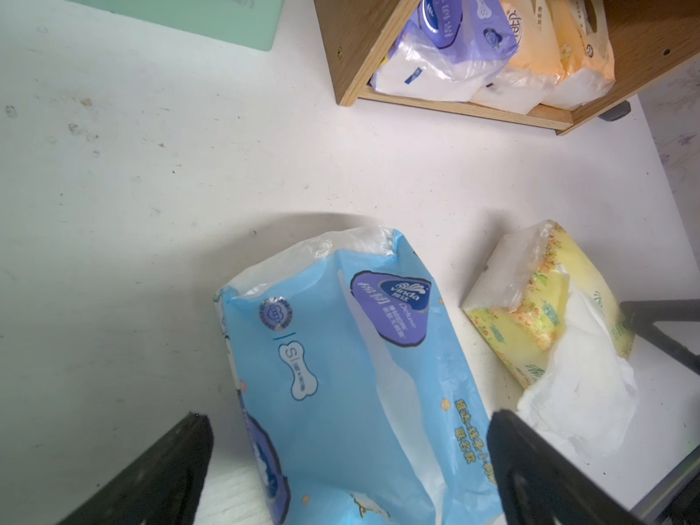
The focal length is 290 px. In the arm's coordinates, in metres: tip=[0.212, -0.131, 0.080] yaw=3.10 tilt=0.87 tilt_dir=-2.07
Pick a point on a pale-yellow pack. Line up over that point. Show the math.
Pale-yellow pack: pixel (516, 301)
Spot straight below the gripper: (323, 412)
Offset right in the image ~ 0.140 m
Offset up in the image ~ 0.051 m
Image right, in the arm's axes = (cos(yaw), sin(yaw)) = (cos(3.10), sin(3.10)) = (-0.999, 0.042)
Image up, in the arm's axes = (-sin(yaw), cos(yaw)) = (-0.042, -0.999)
Move = offset right * image right + offset up * image up = 0.140 * (-0.999, 0.042) + 0.051 * (-0.042, -0.999) = (-0.142, -0.045) m
Goal = tip + move = (0.212, -0.131) + (-0.142, -0.045) = (0.070, -0.176) m
Distance to move = sqrt((-0.142)**2 + (-0.045)**2) = 0.149 m
Lined up to begin with (within 0.02 m)? 0.149 >= 0.02, so no
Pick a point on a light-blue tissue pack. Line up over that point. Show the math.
Light-blue tissue pack: pixel (364, 412)
Spot straight below the gripper: (323, 412)
Offset right in the image ~ 0.017 m
Offset up in the image ~ -0.001 m
Image right, in the arm's axes = (cos(yaw), sin(yaw)) = (cos(3.10), sin(3.10)) = (-0.999, 0.042)
Image up, in the arm's axes = (-sin(yaw), cos(yaw)) = (-0.042, -0.999)
Move = offset right * image right + offset up * image up = 0.017 * (-0.999, 0.042) + (-0.001) * (-0.042, -0.999) = (-0.017, 0.002) m
Goal = tip + move = (0.212, -0.131) + (-0.017, 0.002) = (0.195, -0.129) m
Distance to move = sqrt((-0.017)**2 + 0.002**2) = 0.017 m
Lined up to begin with (within 0.02 m)? 0.017 < 0.02, so yes
